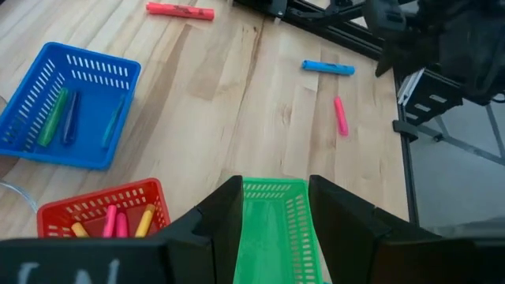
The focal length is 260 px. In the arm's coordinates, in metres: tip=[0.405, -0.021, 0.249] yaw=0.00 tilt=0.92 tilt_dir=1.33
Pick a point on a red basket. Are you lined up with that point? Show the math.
Red basket: at (103, 217)
Going straight down, the gripper lands at: (202, 258)
Error right in the image: about -0.123 m
Error up in the image: about 0.039 m
Image right, in the arm's axes = (cos(yaw), sin(yaw)) = (cos(0.00), sin(0.00)) = (1.000, 0.000)
Image up, in the arm's axes = (-sin(yaw), cos(yaw)) = (0.000, 1.000)
Move = error right * image right + error up * image up = -0.123 * (1.000, 0.000) + 0.039 * (0.000, 1.000) = (-0.123, 0.039) m
Target = tip + move = (0.405, -0.021) + (-0.123, 0.039) = (0.282, 0.018) m
Length of the move = sqrt((-0.123)^2 + 0.039^2) = 0.129 m
Lined up (within 0.02 m)? 0.129 >= 0.02, so no
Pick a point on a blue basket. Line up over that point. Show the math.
Blue basket: at (68, 102)
Going straight down, the gripper lands at: (202, 258)
Error right in the image: about -0.206 m
Error up in the image: about 0.185 m
Image right, in the arm's axes = (cos(yaw), sin(yaw)) = (cos(0.00), sin(0.00)) = (1.000, 0.000)
Image up, in the arm's axes = (-sin(yaw), cos(yaw)) = (0.000, 1.000)
Move = error right * image right + error up * image up = -0.206 * (1.000, 0.000) + 0.185 * (0.000, 1.000) = (-0.206, 0.185) m
Target = tip + move = (0.405, -0.021) + (-0.206, 0.185) = (0.199, 0.164) m
Length of the move = sqrt((-0.206)^2 + 0.185^2) = 0.277 m
Lined up already (within 0.02 m)? 0.277 >= 0.02, so no
